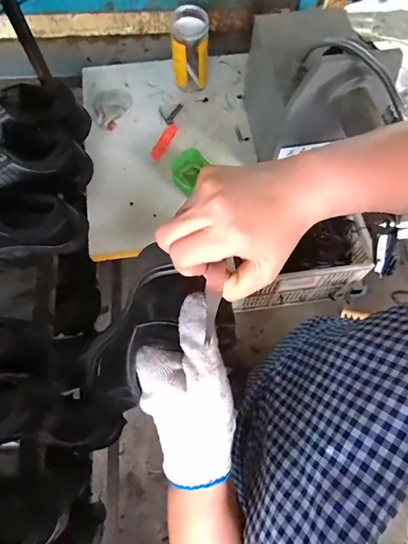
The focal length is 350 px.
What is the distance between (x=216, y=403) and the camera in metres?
0.237

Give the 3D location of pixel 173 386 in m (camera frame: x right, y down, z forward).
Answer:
(-0.021, 0.078, 0.238)

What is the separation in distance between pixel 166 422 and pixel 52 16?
3.881 feet

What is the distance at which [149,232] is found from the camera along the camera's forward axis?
0.776 metres

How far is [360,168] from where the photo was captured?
291mm

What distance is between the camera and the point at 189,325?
0.251 meters

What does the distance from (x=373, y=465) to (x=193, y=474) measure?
115mm

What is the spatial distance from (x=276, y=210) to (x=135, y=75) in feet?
2.885

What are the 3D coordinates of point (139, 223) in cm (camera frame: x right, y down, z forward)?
(-14.6, -11.0, 78.7)

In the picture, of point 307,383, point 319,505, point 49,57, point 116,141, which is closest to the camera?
point 319,505

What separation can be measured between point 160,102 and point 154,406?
85.9 centimetres

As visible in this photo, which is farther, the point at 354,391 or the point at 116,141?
the point at 116,141

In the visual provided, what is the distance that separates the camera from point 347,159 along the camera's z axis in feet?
0.947

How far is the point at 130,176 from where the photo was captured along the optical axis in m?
0.810

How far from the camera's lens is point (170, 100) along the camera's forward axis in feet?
3.013

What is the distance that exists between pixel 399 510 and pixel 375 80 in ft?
1.864

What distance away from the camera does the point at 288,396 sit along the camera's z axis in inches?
11.42

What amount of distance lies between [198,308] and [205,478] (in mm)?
117

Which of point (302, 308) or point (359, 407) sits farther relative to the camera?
point (302, 308)

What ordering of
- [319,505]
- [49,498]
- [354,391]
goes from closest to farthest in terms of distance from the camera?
[319,505] < [354,391] < [49,498]

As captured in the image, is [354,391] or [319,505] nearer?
[319,505]

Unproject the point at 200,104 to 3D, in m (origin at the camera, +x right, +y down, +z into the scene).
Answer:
(-0.010, -0.435, 0.909)

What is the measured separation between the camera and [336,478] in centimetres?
21.4
